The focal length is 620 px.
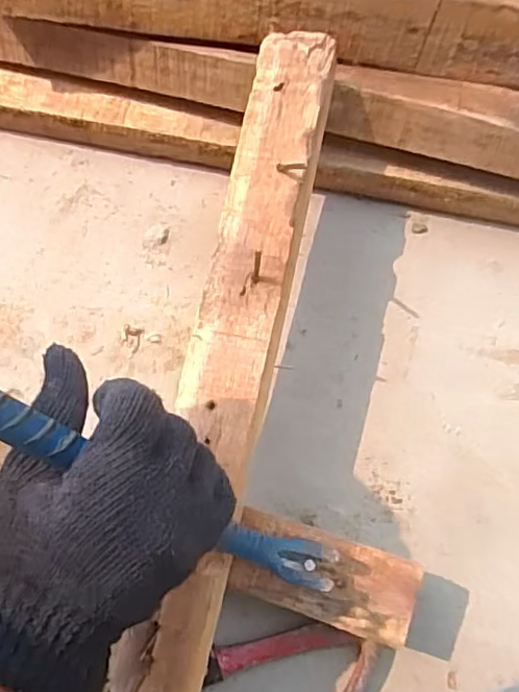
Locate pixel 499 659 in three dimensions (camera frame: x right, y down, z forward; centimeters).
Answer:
(17.5, 23.1, 44.2)

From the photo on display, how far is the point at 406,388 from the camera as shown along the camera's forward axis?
0.517 meters

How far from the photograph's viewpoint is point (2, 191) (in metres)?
0.574

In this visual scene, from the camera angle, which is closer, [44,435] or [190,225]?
[44,435]

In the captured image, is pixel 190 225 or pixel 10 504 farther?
pixel 190 225

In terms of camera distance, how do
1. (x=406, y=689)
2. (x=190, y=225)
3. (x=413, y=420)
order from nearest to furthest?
(x=406, y=689), (x=413, y=420), (x=190, y=225)

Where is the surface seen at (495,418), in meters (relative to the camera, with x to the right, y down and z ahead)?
(0.189, 0.061, 0.510)

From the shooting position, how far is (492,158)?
1.676 ft

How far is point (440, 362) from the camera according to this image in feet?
1.719

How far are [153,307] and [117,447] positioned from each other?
298 millimetres

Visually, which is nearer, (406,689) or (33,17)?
(406,689)

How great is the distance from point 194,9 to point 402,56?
16.3cm

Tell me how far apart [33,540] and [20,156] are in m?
0.444

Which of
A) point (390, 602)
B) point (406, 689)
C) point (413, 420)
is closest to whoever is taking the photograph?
point (390, 602)

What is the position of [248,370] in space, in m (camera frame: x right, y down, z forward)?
(-0.008, 0.017, 0.395)

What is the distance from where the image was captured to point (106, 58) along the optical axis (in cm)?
53.6

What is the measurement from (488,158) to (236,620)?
40.3 cm

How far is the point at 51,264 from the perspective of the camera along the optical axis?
1.805 feet

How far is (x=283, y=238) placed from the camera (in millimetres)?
420

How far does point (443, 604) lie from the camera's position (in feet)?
1.492

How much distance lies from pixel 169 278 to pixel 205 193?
0.296 ft

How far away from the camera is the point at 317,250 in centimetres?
56.1

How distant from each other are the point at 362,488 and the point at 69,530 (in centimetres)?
29.4
